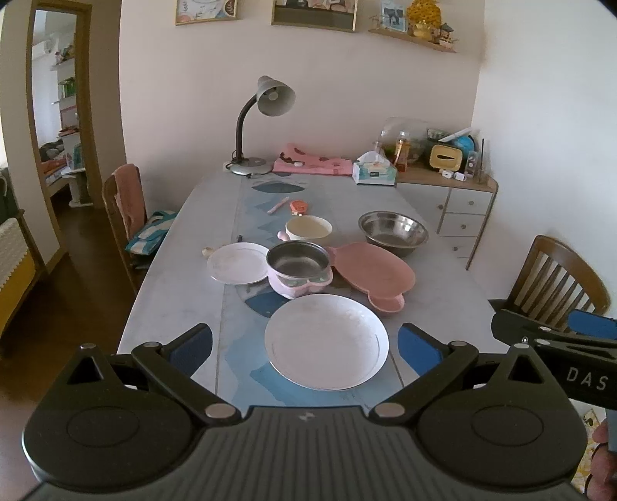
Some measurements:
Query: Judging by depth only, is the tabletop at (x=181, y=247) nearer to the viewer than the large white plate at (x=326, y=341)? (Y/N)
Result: N
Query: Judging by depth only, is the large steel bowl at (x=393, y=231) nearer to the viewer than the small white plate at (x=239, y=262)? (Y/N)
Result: N
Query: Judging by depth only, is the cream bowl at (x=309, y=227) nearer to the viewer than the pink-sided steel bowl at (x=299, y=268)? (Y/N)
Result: N
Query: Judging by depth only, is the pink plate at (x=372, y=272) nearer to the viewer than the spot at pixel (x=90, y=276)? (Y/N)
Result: Y
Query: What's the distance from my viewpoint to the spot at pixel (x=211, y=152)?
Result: 131.9 centimeters
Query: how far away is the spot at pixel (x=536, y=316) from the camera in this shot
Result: 93.3 centimeters
